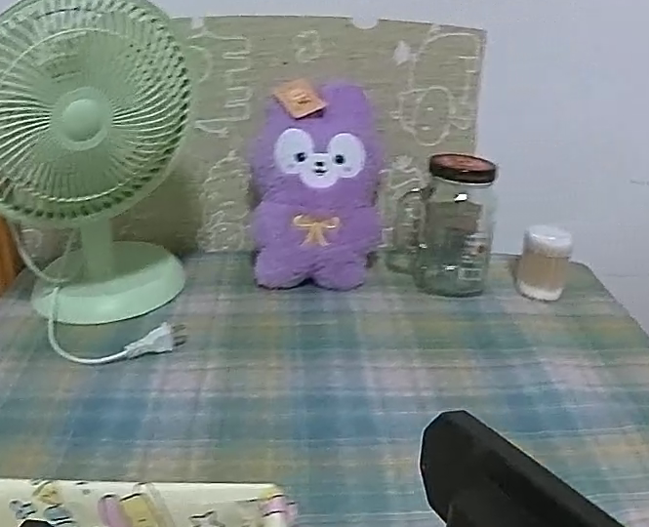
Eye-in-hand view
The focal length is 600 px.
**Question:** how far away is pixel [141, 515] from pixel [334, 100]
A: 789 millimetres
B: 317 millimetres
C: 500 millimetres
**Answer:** C

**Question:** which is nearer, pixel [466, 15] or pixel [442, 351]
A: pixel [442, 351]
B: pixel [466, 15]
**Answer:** A

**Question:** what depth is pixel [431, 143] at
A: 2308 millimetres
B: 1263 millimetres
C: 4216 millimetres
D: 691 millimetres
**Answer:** D

